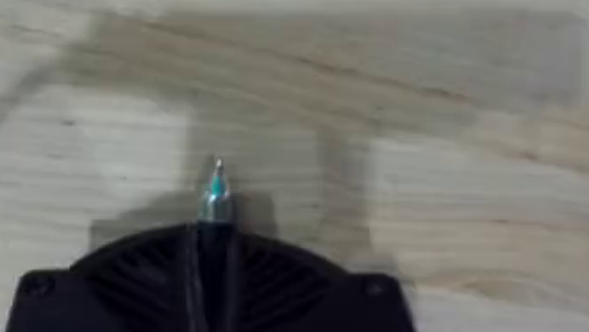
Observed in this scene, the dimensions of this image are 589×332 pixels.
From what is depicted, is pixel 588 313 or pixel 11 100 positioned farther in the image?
pixel 588 313

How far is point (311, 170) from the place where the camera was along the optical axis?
8.27 inches

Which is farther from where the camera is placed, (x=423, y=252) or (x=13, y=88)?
(x=423, y=252)

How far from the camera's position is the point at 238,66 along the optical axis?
20.5cm

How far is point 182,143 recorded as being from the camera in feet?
0.668

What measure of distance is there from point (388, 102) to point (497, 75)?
1.37 inches

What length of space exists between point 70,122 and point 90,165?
15mm

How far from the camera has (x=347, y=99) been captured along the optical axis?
0.210 metres

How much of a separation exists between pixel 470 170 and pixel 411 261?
0.034 m

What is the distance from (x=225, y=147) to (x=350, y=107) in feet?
0.135

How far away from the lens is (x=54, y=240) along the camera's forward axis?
0.656ft

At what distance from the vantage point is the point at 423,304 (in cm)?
21.8

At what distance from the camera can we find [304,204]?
0.210 meters

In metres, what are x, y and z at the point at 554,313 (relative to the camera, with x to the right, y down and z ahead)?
(0.083, 0.048, 0.224)

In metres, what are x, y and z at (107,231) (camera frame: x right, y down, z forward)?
(-0.059, 0.021, 0.202)

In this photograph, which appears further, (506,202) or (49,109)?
(506,202)

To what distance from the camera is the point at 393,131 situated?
213mm

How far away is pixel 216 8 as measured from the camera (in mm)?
203

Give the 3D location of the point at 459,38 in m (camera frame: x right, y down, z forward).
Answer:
(0.050, -0.040, 0.214)

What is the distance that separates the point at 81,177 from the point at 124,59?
39 millimetres

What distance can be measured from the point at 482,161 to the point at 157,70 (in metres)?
0.107
